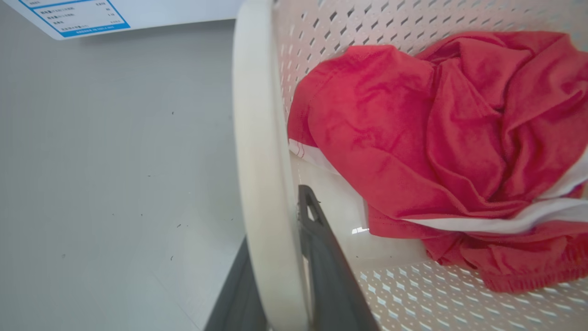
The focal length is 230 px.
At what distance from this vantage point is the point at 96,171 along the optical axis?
23.8cm

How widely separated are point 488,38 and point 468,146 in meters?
0.087

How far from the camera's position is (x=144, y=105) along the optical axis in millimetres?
246

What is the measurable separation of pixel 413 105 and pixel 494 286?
150 mm

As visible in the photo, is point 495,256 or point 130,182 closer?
point 495,256

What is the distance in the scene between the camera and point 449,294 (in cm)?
16.8

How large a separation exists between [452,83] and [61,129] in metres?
0.389

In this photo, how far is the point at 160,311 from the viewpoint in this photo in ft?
0.722

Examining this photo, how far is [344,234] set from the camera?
0.215 m

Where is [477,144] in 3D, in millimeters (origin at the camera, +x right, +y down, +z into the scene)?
(142, -12, 168)

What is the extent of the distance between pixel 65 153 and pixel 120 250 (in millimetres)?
125

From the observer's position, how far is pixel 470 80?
0.171 metres

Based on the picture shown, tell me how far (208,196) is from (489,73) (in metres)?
0.272

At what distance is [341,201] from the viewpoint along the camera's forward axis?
0.727 ft

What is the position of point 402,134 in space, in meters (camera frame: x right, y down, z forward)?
(0.096, -0.022, 0.194)

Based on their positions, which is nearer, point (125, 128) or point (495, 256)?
point (495, 256)

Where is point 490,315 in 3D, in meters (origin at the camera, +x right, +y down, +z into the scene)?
(0.133, 0.104, 0.141)

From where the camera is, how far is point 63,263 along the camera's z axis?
222mm

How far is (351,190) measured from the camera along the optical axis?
223mm

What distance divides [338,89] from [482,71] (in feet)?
0.364
